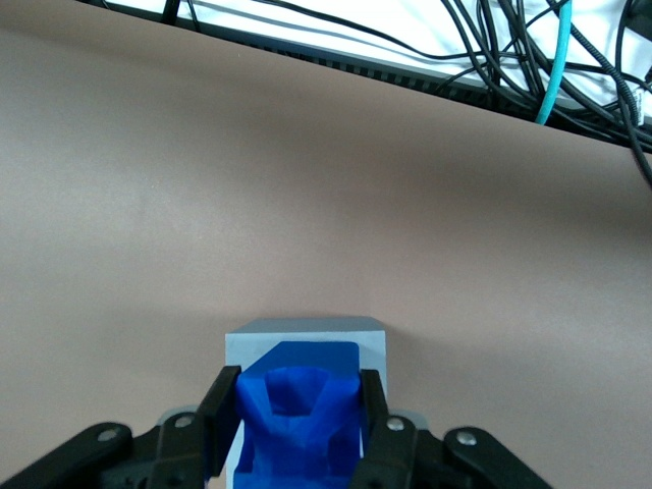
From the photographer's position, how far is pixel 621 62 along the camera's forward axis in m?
0.310

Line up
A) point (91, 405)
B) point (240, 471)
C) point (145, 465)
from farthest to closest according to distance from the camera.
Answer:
point (91, 405) > point (240, 471) > point (145, 465)

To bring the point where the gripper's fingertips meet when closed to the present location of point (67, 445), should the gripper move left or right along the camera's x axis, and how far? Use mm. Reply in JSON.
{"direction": "left", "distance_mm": 55}

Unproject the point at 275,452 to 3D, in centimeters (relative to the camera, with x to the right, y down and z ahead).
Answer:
(-1.8, 6.6, 12.5)

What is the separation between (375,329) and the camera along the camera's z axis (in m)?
0.229

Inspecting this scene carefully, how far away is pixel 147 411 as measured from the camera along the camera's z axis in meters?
0.293

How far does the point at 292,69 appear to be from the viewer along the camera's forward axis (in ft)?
1.008

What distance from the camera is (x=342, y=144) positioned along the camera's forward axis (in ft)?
0.998

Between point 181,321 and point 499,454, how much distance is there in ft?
0.839

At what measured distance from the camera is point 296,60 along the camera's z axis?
30.7 cm

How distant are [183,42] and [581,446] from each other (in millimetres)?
435

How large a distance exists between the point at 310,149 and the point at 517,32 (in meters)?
0.186

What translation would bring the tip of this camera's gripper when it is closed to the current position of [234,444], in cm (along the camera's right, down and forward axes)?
(-4.1, 5.3, 5.2)

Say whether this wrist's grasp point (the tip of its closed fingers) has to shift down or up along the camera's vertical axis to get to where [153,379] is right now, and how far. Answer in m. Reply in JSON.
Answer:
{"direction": "down", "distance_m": 0.048}

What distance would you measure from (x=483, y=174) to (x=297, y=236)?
0.151 metres

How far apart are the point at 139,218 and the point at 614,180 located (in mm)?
369

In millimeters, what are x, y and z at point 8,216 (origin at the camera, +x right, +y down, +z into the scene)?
(-251, -22, 303)

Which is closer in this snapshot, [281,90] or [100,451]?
[100,451]

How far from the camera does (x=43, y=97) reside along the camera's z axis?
30.8cm

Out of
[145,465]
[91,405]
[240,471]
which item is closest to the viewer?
[145,465]

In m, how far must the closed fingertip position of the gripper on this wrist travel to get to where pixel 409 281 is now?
0.161

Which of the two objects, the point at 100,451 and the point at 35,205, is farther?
the point at 35,205

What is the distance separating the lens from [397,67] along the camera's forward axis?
319mm

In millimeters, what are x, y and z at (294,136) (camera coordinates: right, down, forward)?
(-28, -85, 305)

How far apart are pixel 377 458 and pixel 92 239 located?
0.294m

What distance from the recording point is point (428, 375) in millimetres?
294
